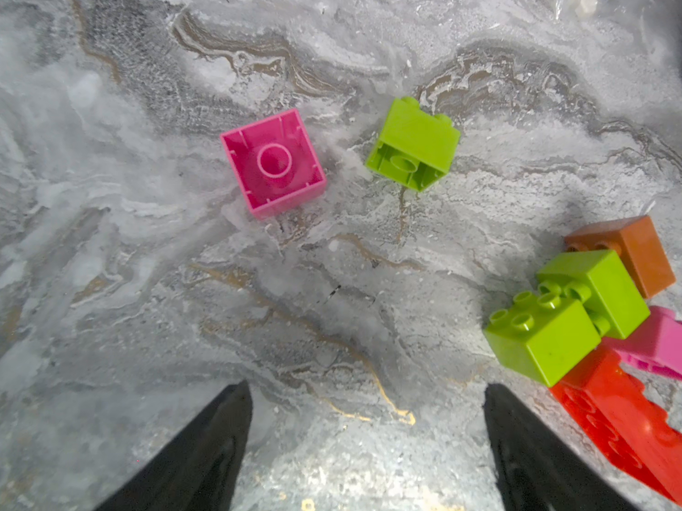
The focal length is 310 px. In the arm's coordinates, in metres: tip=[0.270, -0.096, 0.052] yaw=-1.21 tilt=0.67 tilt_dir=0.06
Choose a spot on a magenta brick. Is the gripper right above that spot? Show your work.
Magenta brick: at (665, 348)
Where the gripper would land: (345, 366)
Error right in the image ~ 0.138 m
Error up in the image ~ 0.007 m
Image right, in the arm's axes = (cos(yaw), sin(yaw)) = (cos(-1.21), sin(-1.21)) = (0.353, -0.936)
Image up, in the arm's axes = (-sin(yaw), cos(yaw)) = (0.936, 0.353)
Move = error right * image right + error up * image up = 0.138 * (0.353, -0.936) + 0.007 * (0.936, 0.353) = (0.055, -0.127) m
Goal = tip + move = (0.270, -0.096) + (0.055, -0.127) = (0.325, -0.223) m
Length of the move = sqrt(0.055**2 + (-0.127)**2) = 0.138 m
Lined up (within 0.02 m)? 0.138 >= 0.02, so no
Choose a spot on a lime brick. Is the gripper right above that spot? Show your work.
Lime brick: at (589, 277)
Where the gripper would land: (345, 366)
Error right in the image ~ 0.100 m
Error up in the image ~ 0.036 m
Image right, in the arm's axes = (cos(yaw), sin(yaw)) = (cos(-1.21), sin(-1.21)) = (0.353, -0.936)
Image up, in the arm's axes = (-sin(yaw), cos(yaw)) = (0.936, 0.353)
Move = error right * image right + error up * image up = 0.100 * (0.353, -0.936) + 0.036 * (0.936, 0.353) = (0.069, -0.081) m
Goal = tip + move = (0.270, -0.096) + (0.069, -0.081) = (0.339, -0.177) m
Length of the move = sqrt(0.069**2 + (-0.081)**2) = 0.106 m
Lined up (within 0.02 m)? 0.106 >= 0.02, so no
